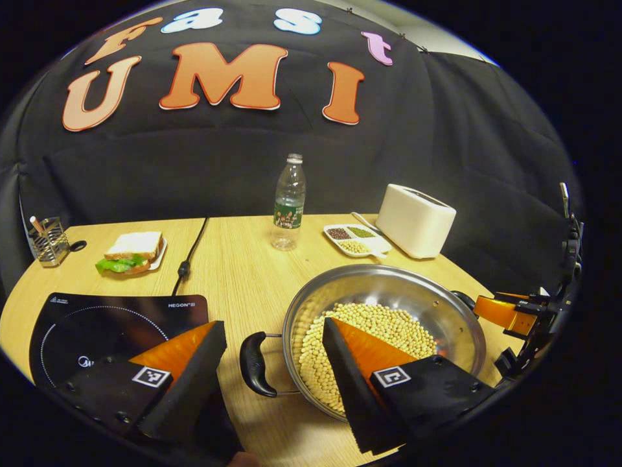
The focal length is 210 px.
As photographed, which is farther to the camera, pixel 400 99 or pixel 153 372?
pixel 400 99

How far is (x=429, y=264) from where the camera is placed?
44.6 cm

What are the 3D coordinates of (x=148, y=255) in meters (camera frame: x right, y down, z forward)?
(-0.300, 0.048, 0.297)

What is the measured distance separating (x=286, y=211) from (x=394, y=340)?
33.3 centimetres

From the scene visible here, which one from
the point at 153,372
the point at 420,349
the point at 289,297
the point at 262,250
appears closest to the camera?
the point at 153,372

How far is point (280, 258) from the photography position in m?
0.417

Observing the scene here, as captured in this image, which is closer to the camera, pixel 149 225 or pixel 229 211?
pixel 149 225

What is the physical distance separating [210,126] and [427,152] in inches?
28.55

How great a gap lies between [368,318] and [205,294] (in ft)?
0.835

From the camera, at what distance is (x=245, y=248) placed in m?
0.433

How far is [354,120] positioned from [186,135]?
504 millimetres

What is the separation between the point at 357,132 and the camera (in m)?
0.560

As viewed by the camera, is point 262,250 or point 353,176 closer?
point 262,250

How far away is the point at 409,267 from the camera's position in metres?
0.419

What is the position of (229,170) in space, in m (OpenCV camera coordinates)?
(-0.235, -0.213, 0.551)

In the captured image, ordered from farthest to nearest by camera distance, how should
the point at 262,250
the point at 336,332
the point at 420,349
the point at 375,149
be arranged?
the point at 375,149 > the point at 262,250 > the point at 420,349 > the point at 336,332

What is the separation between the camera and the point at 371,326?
25.8 centimetres

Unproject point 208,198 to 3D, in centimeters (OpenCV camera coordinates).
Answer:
(-31.3, -12.7, 57.5)

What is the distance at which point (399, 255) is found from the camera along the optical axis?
0.468 meters

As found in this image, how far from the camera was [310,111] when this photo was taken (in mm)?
509

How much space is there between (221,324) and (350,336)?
9.4 centimetres

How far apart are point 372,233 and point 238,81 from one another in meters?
0.625

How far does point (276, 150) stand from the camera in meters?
0.551
